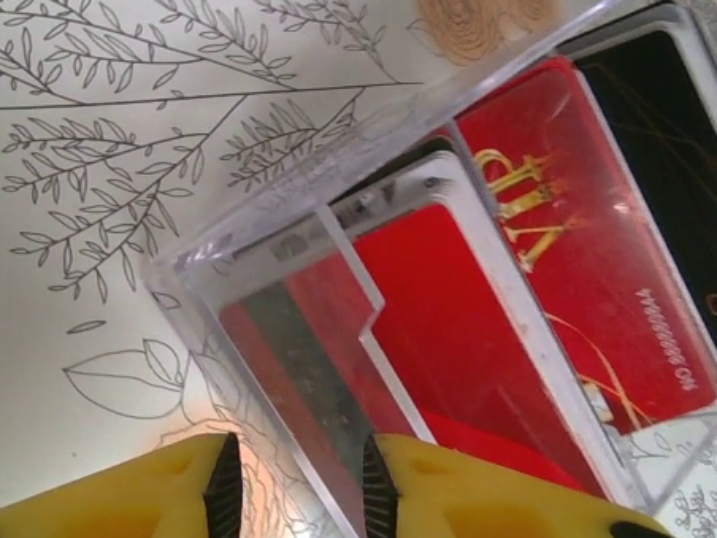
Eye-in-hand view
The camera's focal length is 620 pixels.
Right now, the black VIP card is 9.8 cm from the gripper tips.
